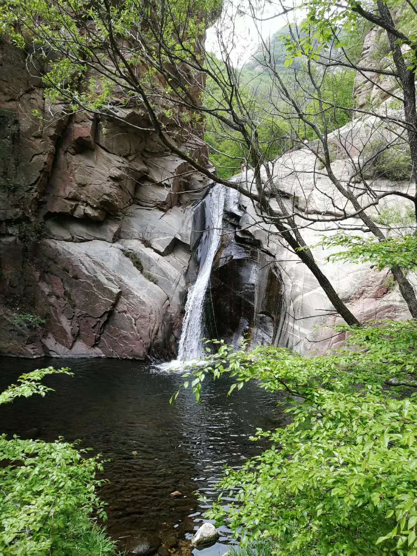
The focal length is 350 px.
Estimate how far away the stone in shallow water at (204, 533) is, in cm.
432.8
